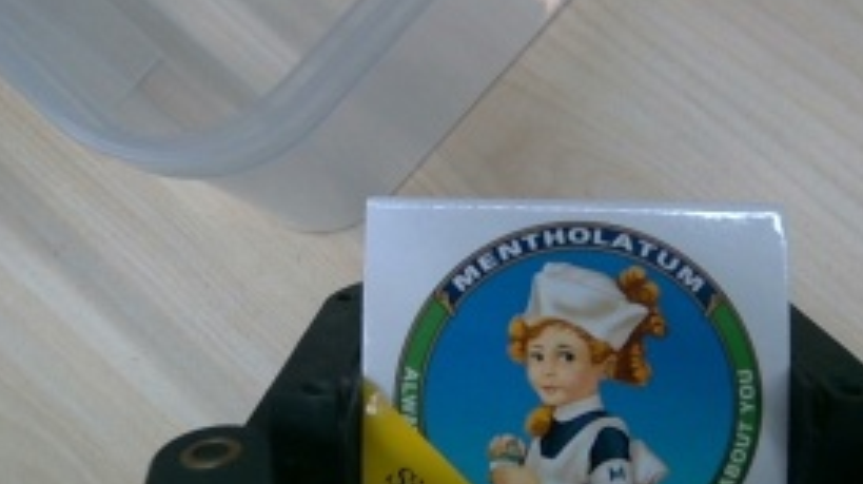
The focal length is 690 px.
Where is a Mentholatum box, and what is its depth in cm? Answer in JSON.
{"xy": [580, 336], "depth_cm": 7.8}
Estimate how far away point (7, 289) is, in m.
0.229
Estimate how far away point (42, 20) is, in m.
0.239
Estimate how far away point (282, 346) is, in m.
0.225
